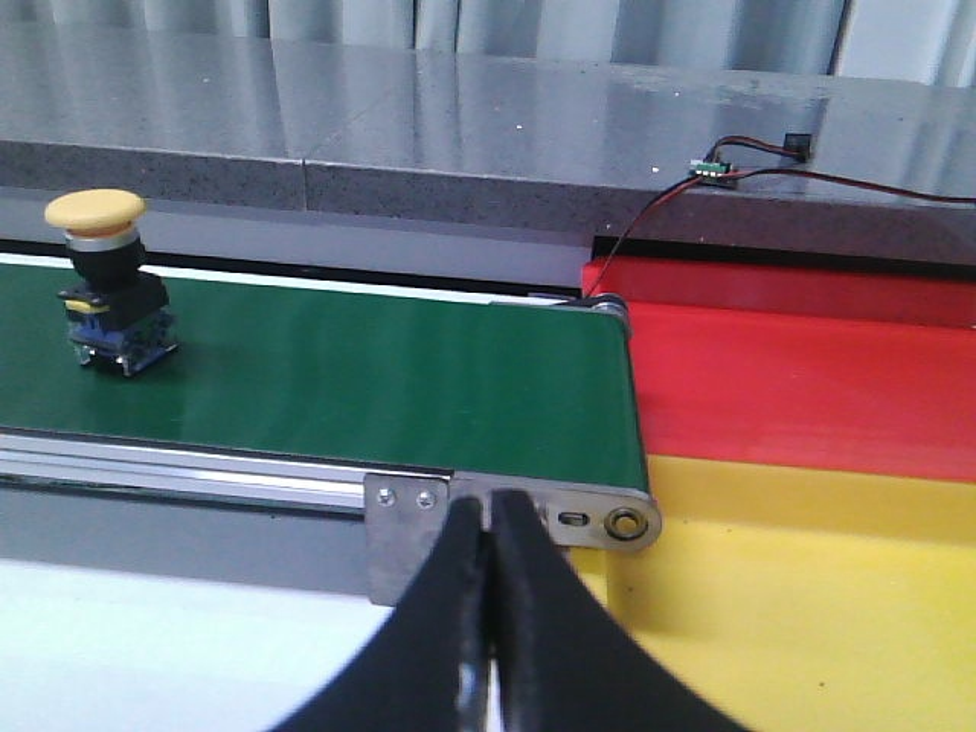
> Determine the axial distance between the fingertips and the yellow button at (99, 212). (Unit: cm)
Approximately 20.8cm.
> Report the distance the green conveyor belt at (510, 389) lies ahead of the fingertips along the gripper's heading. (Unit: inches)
Approximately 8.5in.
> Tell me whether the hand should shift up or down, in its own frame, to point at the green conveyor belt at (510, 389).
You'd move down.
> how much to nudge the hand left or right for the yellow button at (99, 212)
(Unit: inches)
Looks like 6.3in to the left.
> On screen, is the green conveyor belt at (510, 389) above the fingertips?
Yes.
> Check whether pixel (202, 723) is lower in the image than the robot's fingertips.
Yes.
